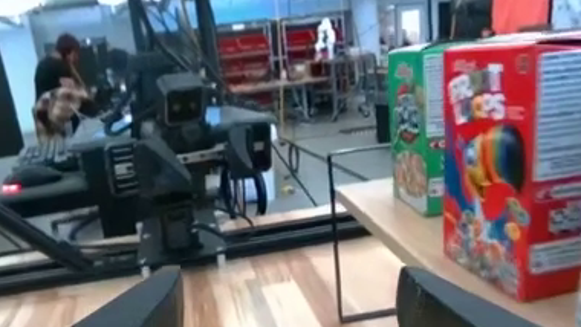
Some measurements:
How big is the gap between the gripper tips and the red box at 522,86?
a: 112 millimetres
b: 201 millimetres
b
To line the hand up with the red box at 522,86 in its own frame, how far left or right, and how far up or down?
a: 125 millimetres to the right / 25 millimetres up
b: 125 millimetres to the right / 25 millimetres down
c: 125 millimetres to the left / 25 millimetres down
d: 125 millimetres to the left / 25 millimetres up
a
